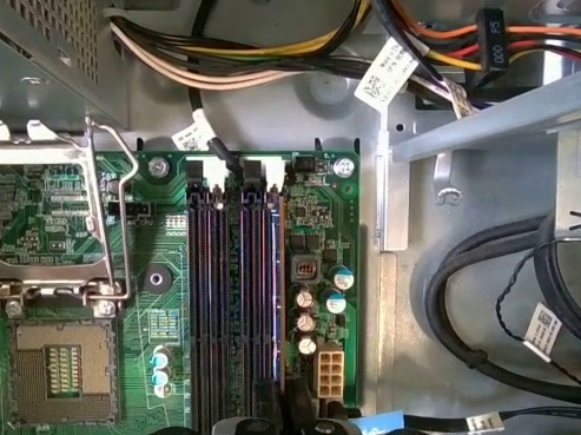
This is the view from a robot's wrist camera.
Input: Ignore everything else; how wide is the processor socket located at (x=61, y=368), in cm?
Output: around 4.1 centimetres
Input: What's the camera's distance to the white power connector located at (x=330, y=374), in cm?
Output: around 17.8 centimetres
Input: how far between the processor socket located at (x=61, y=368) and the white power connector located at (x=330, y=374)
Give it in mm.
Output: around 106 millimetres
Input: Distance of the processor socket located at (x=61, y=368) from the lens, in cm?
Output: around 18.5 centimetres
